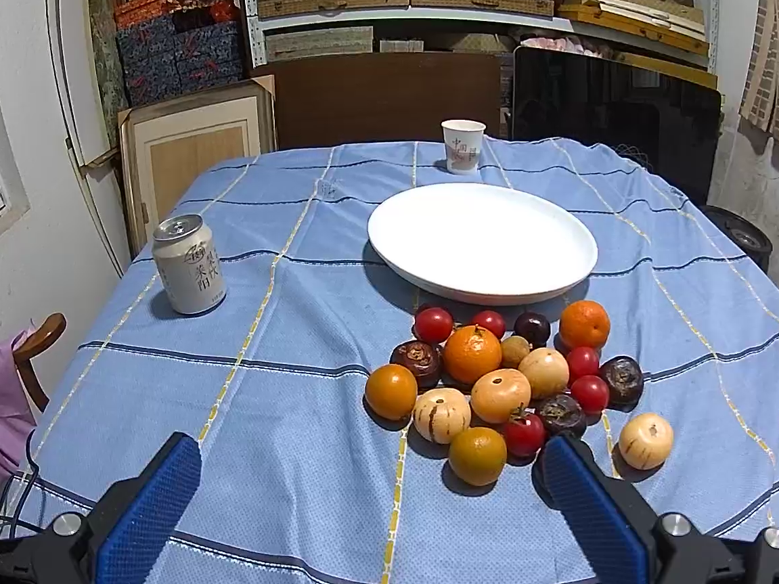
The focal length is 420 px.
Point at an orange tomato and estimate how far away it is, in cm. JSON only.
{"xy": [472, 349], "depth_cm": 30.6}
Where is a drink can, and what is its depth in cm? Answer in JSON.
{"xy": [183, 248], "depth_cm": 36.2}
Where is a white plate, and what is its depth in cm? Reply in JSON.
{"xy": [469, 242], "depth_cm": 47.4}
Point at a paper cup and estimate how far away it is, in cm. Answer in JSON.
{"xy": [461, 132], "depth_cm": 61.0}
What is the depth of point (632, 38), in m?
1.111
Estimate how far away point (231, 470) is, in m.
0.268
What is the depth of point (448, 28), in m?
1.258
